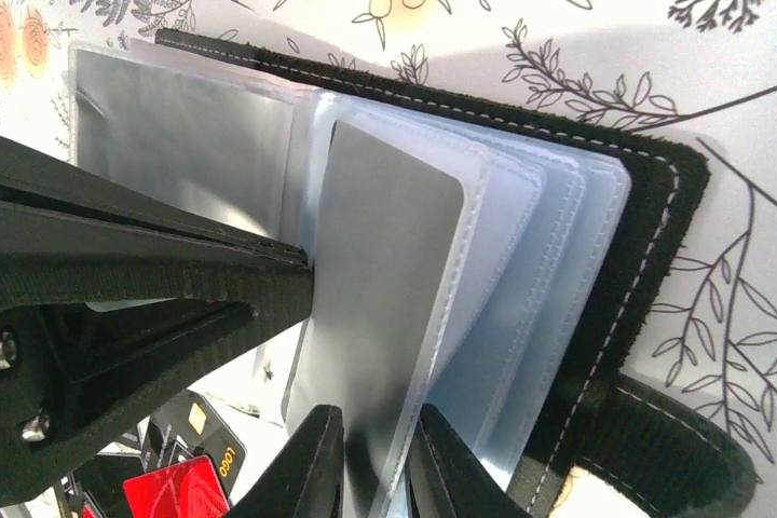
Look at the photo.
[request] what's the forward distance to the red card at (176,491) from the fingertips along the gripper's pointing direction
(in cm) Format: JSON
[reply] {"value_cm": 6.0}
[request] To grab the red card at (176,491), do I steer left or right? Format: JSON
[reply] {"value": "left"}
